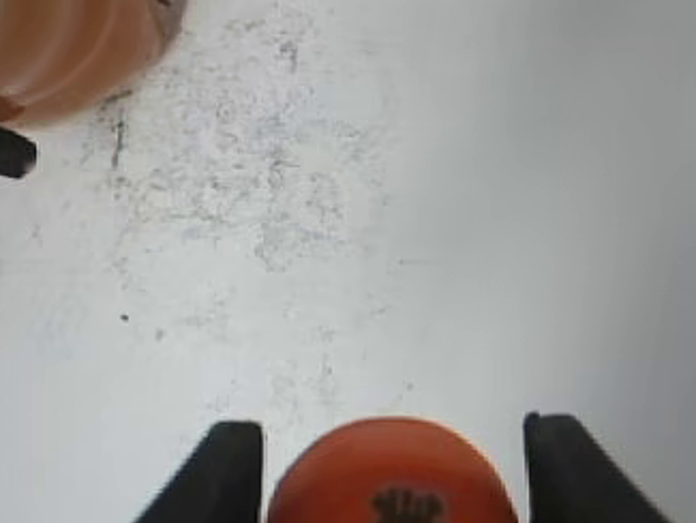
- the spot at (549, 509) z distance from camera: 99 mm.
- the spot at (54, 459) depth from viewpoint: 285 mm.
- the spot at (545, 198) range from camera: 261 mm.
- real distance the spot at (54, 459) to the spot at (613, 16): 184 mm.
